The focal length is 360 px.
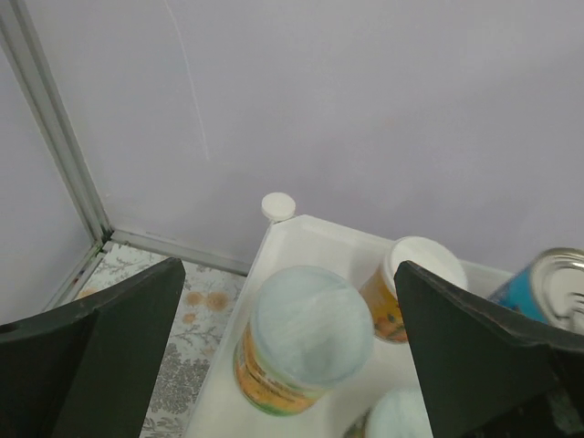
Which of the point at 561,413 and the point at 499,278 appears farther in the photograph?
the point at 499,278

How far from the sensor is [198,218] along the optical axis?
638mm

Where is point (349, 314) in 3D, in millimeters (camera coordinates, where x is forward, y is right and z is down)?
(219, 34, 56)

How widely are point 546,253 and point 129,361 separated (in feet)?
0.890

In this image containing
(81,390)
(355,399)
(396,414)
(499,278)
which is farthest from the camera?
(499,278)

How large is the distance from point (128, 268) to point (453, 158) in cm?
57.7

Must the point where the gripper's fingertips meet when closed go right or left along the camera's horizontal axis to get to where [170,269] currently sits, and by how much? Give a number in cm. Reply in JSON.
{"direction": "left", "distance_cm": 4.4}

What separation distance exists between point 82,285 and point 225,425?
0.508 m

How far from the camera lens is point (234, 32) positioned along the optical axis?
0.390 meters

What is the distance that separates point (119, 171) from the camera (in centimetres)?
59.4

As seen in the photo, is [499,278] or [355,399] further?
[499,278]

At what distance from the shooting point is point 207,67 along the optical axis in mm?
427

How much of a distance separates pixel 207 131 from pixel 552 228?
1.645ft

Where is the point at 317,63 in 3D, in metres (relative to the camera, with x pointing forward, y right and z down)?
(0.397, 0.026, -0.180)

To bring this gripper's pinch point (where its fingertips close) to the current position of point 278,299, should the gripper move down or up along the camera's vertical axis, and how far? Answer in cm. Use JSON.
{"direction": "down", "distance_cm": 2.7}

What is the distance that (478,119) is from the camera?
1.326 feet

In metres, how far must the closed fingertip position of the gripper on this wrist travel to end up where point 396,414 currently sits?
0.121

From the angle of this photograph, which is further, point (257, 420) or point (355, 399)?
point (355, 399)

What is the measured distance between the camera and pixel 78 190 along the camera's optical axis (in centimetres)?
61.1

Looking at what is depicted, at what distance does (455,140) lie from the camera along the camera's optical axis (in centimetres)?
42.7

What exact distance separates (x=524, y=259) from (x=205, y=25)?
0.552 m

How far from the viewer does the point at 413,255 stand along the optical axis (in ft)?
0.899

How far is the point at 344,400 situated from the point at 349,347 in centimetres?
8.4

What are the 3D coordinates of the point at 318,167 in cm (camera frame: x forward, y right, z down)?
(49.9, 3.4, -7.9)

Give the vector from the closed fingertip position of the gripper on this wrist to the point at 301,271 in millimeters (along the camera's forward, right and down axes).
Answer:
(80, 9, 12)

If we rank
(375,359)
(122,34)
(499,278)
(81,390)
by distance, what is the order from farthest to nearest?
(122,34) > (499,278) > (375,359) > (81,390)

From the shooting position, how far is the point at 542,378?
2.48 inches
